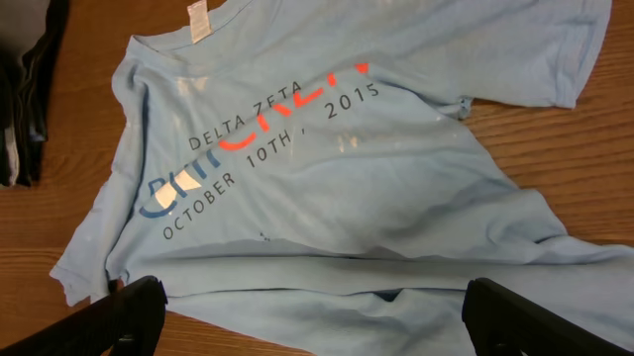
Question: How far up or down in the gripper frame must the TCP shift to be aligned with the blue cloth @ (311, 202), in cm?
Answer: Move 9 centimetres down.

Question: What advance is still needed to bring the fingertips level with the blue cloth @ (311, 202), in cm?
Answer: Estimated 22 centimetres.

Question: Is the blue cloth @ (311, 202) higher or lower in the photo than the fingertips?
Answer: The blue cloth @ (311, 202) is higher in the photo.

